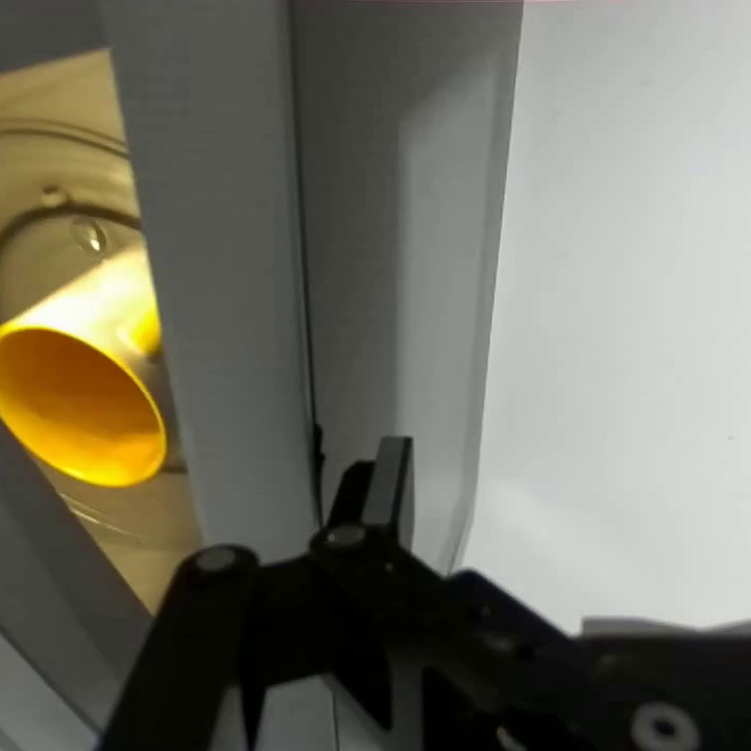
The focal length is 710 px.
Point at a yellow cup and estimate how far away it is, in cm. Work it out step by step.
Pixel: (76, 371)
Edges: (60, 287), (90, 483)
Apparent size = sqrt((90 - 60)^2 + (483 - 287)^2) = 198 px
True size ≈ 8.7 cm
Depth = focal length * true size / apparent size = 710 * 8.7 / 198 = 31.2 cm
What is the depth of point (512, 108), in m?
0.34
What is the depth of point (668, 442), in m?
0.42
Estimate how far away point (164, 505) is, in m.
0.47
